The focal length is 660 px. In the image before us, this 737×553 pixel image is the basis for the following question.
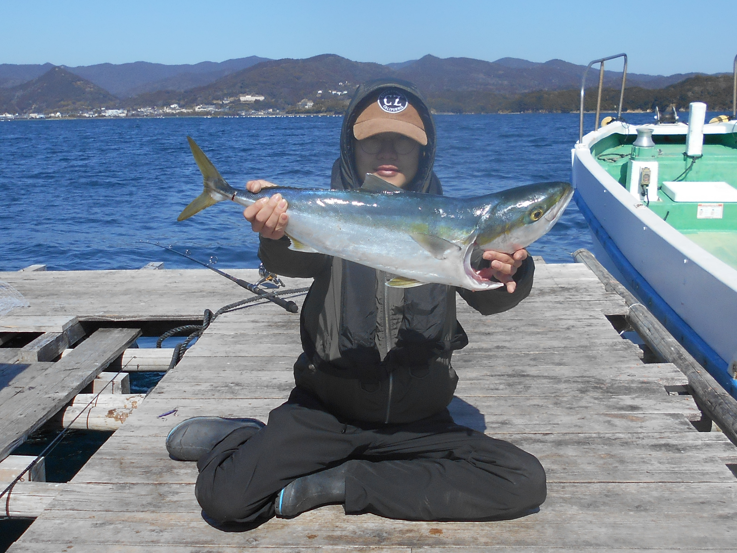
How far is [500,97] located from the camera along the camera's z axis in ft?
26.1

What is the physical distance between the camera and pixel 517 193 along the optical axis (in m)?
2.64

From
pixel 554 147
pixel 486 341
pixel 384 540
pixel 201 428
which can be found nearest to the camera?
pixel 384 540

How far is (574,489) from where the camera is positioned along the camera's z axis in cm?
351

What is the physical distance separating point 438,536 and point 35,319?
5090 millimetres

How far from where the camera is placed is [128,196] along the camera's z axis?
963 inches

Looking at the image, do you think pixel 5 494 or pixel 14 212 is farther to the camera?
pixel 14 212

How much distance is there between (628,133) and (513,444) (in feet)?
37.3

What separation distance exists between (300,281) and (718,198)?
5506 millimetres

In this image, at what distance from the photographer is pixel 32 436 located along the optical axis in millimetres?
5851

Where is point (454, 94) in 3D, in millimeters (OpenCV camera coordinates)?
(750, -1599, 5818)

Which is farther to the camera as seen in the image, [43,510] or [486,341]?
[486,341]

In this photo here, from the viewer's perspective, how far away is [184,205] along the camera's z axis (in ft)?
73.1

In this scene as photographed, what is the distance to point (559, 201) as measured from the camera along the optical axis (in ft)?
8.66

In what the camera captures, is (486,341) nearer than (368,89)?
No

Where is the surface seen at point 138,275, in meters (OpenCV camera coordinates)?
(-2.85, -0.01, 8.13)

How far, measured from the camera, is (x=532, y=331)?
6.09m

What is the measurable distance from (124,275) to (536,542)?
21.3ft

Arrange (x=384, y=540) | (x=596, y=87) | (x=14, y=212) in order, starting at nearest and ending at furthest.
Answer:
(x=384, y=540) < (x=596, y=87) < (x=14, y=212)

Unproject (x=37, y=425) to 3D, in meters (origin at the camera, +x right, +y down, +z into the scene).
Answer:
(-2.34, 1.05, 4.64)

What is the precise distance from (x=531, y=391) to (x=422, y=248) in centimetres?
253

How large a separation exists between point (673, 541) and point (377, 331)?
1.61 meters

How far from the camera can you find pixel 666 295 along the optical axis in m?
6.85
